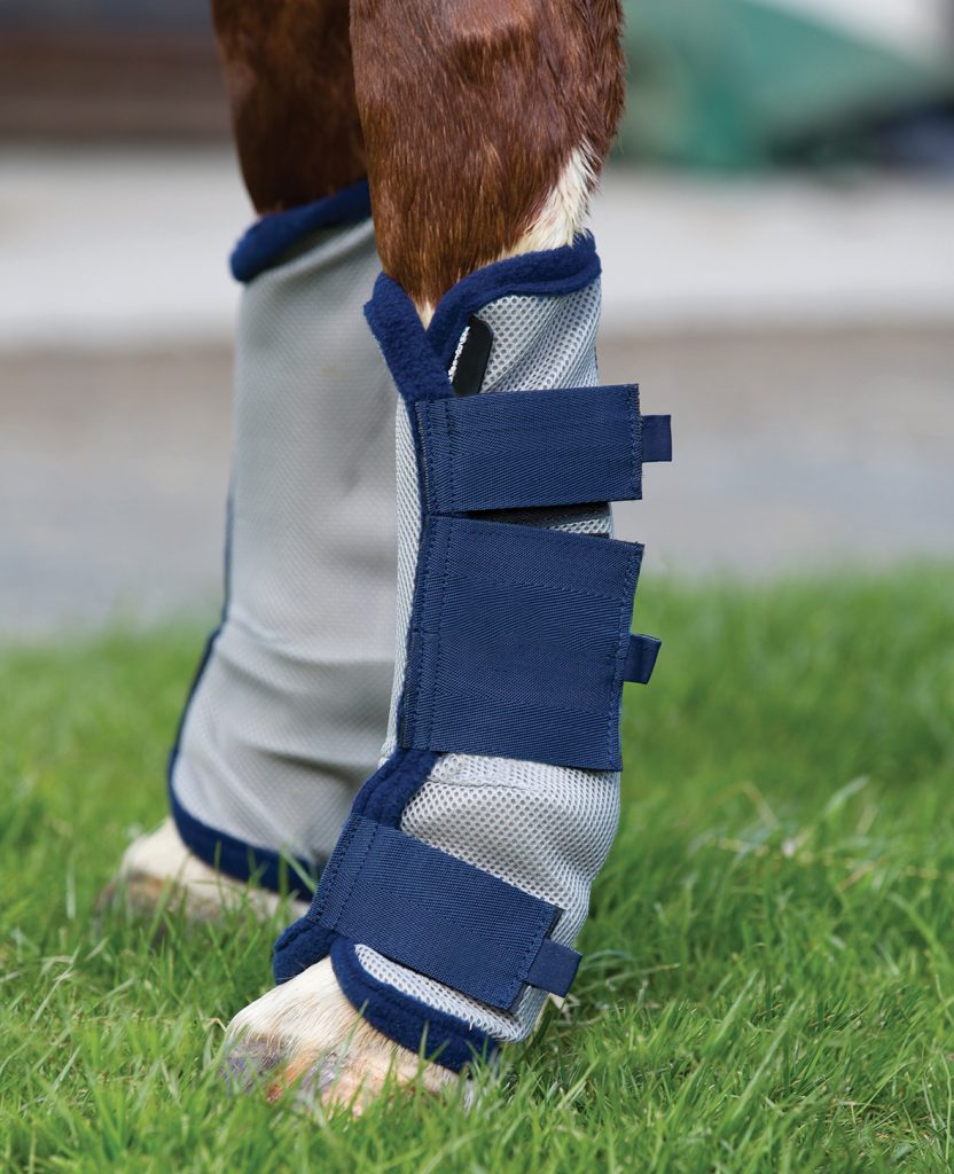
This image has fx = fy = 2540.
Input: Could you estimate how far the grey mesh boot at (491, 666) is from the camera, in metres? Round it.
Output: 1.3
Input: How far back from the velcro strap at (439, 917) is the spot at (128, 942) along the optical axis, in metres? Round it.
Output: 0.2
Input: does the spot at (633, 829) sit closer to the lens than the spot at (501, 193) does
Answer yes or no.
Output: no
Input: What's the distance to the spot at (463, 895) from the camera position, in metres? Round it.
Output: 1.3
